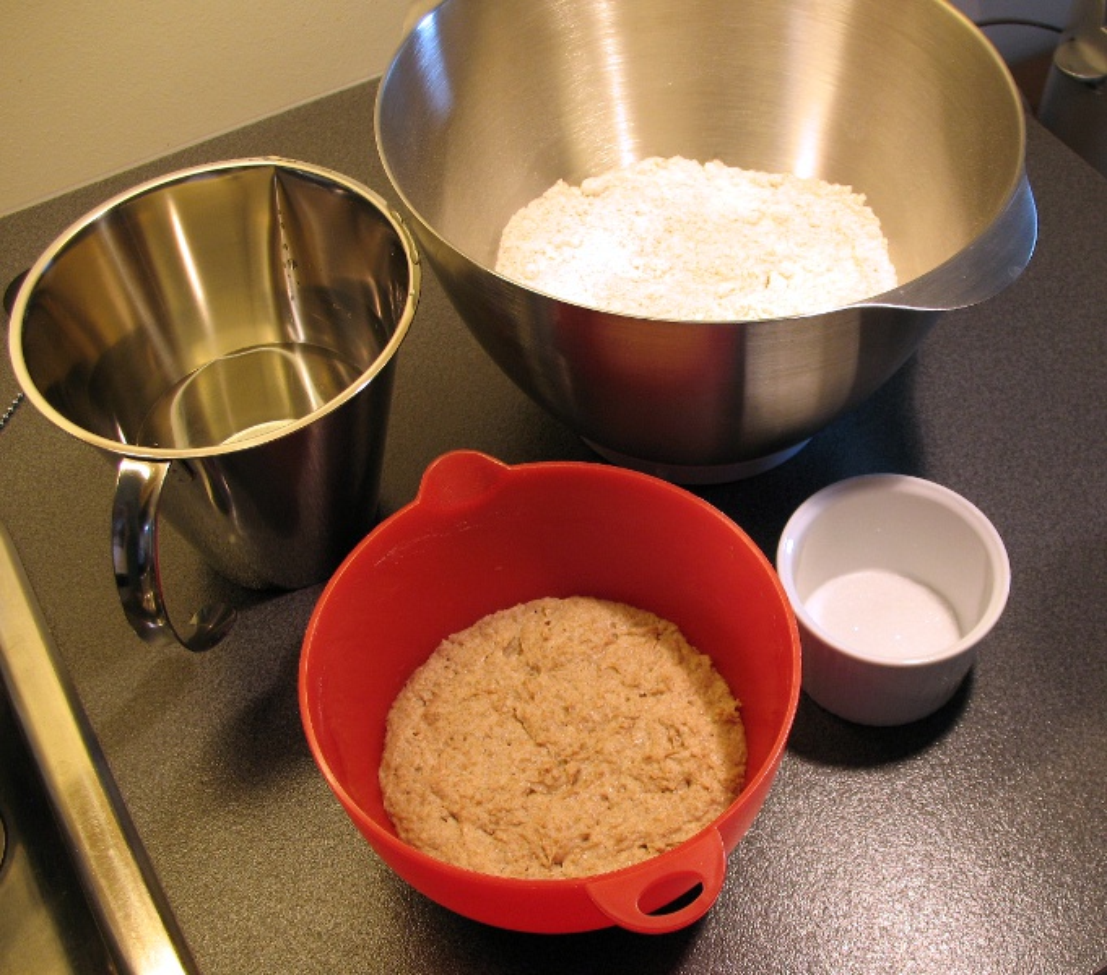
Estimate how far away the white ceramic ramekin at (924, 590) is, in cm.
63.7
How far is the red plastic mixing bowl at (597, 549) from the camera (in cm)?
60.5
